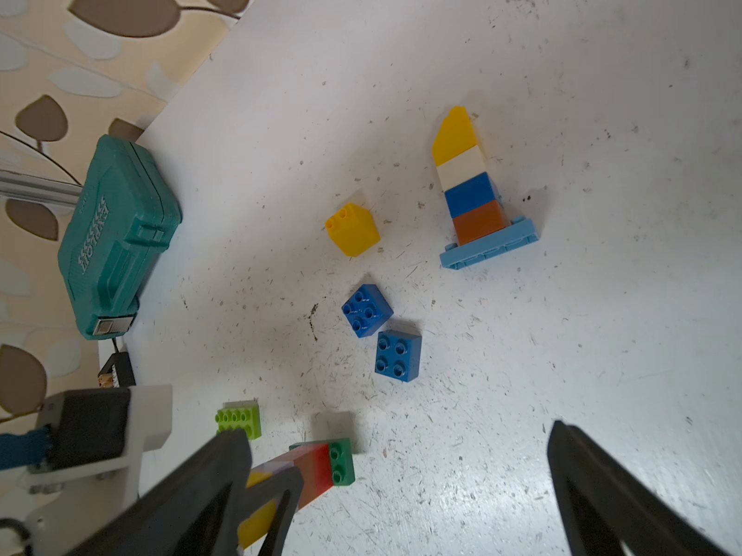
**Question:** Test item: indicate whether the yellow brick is located left or right of the gripper.
**Answer:** left

**Question:** Estimate how much forward motion is left before the fingertips draw even with the yellow brick.
**Answer:** 194 millimetres

